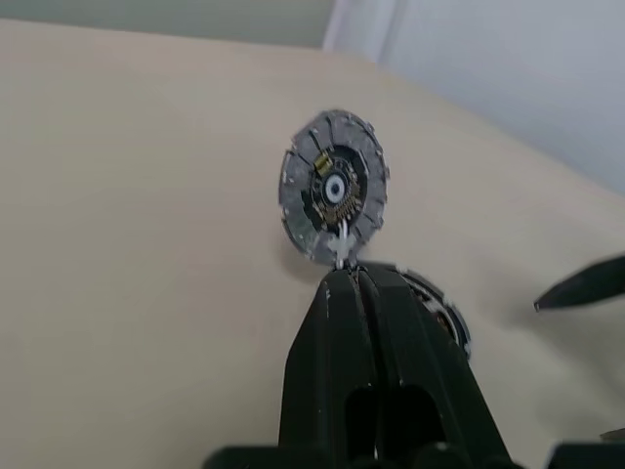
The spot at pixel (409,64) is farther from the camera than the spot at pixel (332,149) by 0.783 meters.
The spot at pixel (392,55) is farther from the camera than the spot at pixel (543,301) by 0.750 meters.
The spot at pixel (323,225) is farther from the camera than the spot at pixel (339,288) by 0.093 meters.
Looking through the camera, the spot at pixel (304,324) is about 0.077 meters away.
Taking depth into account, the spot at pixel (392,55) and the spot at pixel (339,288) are 1.038 meters apart.
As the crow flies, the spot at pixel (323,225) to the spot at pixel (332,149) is 0.034 meters.
